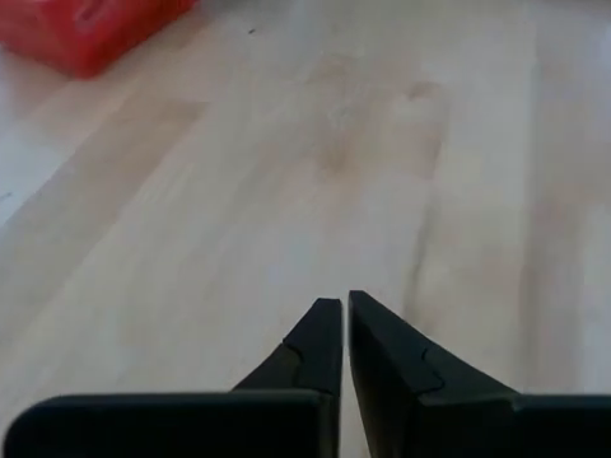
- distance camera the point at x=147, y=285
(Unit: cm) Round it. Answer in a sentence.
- The point at x=147, y=285 lies at roughly 18 cm from the camera.
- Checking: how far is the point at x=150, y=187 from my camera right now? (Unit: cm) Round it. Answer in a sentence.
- The estimated depth of the point at x=150, y=187 from the camera is 21 cm.
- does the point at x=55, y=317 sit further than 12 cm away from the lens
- Yes
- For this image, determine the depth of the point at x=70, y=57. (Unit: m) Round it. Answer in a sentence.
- The distance between the lens and the point at x=70, y=57 is 0.25 m.
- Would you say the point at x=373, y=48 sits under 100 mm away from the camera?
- No
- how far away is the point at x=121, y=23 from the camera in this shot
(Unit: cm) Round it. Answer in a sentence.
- The z-distance from the camera to the point at x=121, y=23 is 27 cm.
